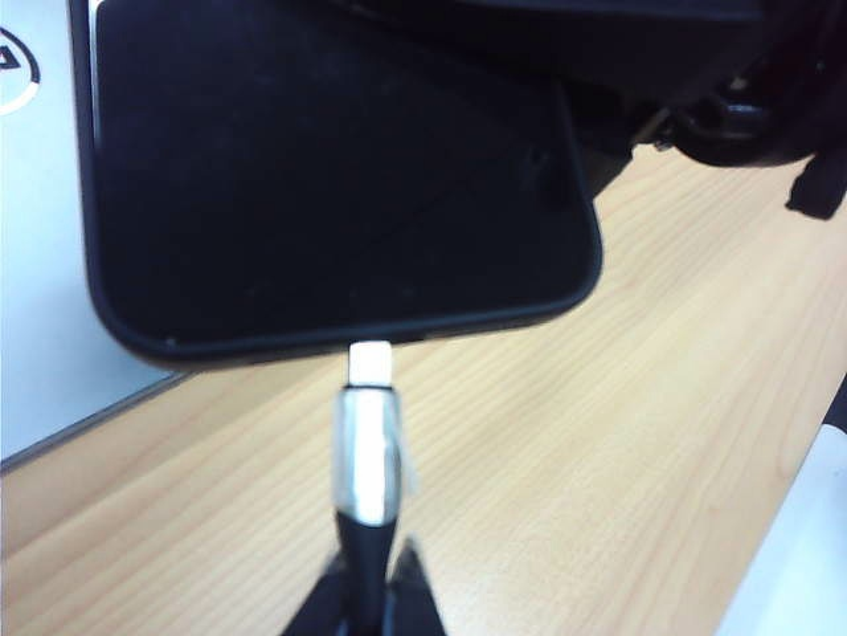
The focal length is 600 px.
I need the approach-axis distance from the fingertips to the charging port seen at (x=372, y=334). [cm] Round it.

1

In end-effector terms, how much left/right and up/down until the tool tip points at the phone seen at (x=332, y=164)? [cm] Round it.

1 to the left / 6 up

How far into the scene is the phone seen at (x=332, y=164), counting from the camera? [cm] Round it.

9

Hand frame: the charging port seen at (x=372, y=334)'s up/down offset from the tool axis? [cm] Round it.

4 up

